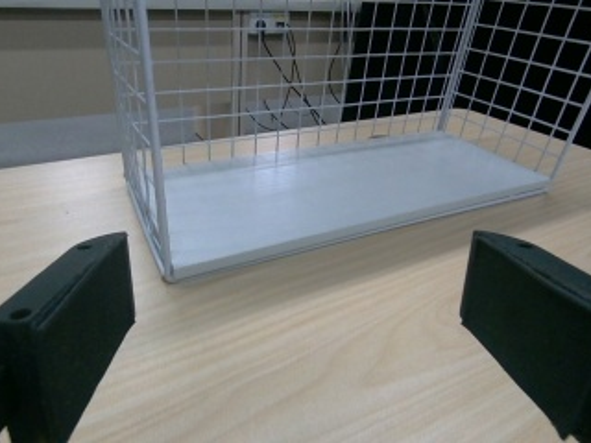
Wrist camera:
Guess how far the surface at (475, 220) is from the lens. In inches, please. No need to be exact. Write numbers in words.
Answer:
Fifteen inches.
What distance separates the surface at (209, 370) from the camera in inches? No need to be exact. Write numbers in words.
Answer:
Eight inches.
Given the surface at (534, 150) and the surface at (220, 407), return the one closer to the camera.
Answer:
The surface at (220, 407).
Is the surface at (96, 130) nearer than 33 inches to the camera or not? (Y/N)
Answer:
N.
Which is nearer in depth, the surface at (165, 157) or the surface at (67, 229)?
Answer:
The surface at (67, 229).
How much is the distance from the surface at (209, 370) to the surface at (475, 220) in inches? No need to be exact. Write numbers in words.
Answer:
Eleven inches.
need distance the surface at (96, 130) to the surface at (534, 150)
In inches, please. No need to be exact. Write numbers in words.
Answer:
Fifty-five inches.
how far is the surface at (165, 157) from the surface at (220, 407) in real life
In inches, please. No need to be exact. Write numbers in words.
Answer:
Eleven inches.
